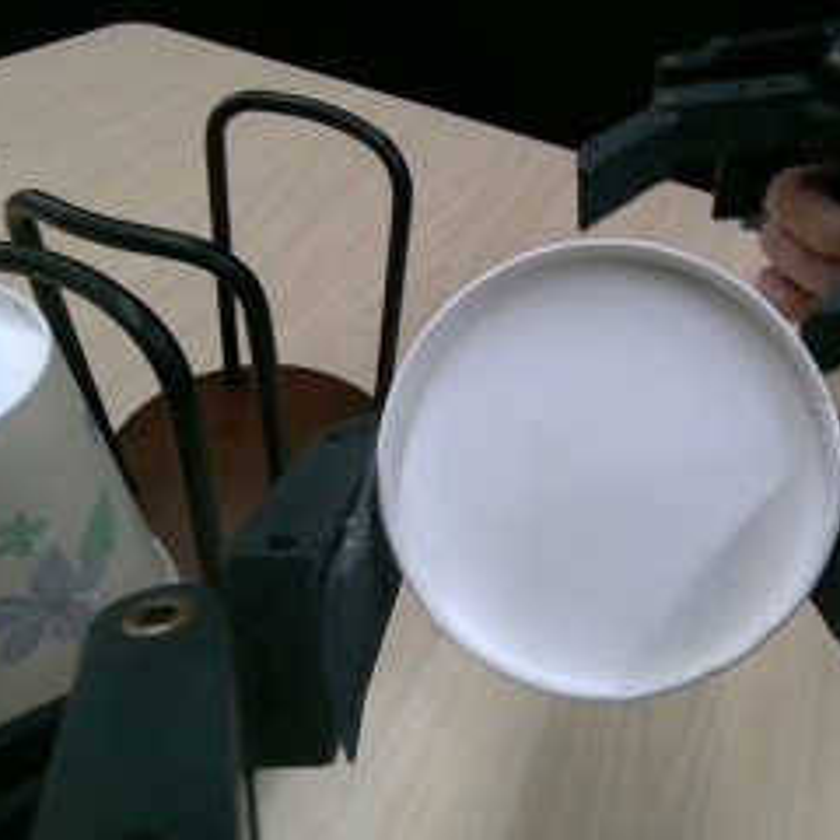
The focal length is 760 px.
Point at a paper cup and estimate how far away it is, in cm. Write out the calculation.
Location: (614, 439)
Endpoints: (445, 307), (769, 631)
Size in pixels = √((769 − 445)² + (631 − 307)²) = 458 px
Physical size ≈ 5.1 cm
Depth = focal length × physical size ÷ size in pixels = 760 × 5.1 ÷ 458 = 8.5 cm
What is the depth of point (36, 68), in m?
0.50
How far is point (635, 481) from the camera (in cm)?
8.6
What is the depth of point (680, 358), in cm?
8.7
